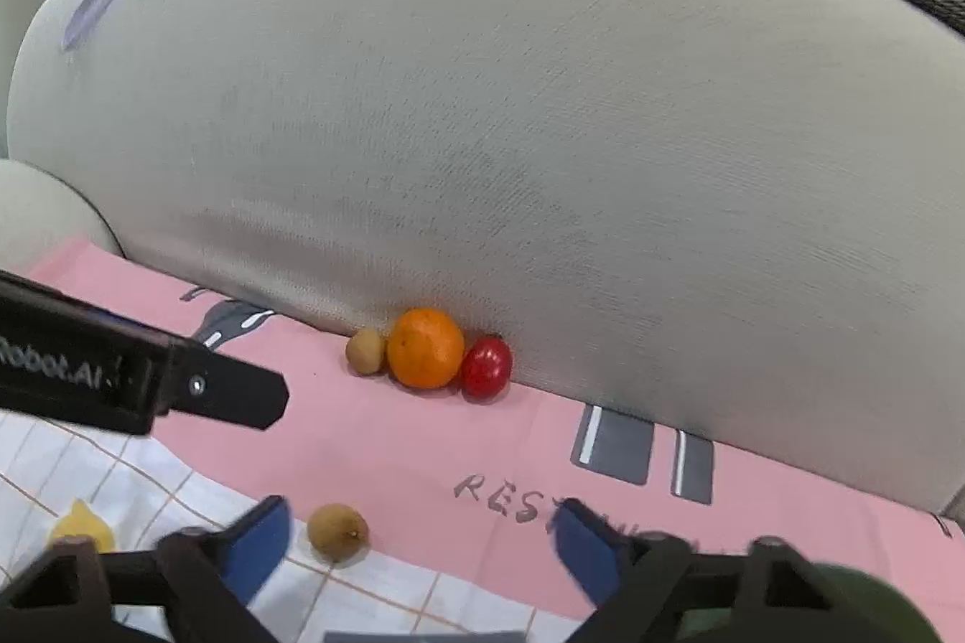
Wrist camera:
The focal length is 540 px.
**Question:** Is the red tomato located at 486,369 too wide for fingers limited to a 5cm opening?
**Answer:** nope

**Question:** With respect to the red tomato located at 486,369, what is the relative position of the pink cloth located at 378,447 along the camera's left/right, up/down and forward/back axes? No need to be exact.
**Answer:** 6cm to the left, 4cm down, 2cm back

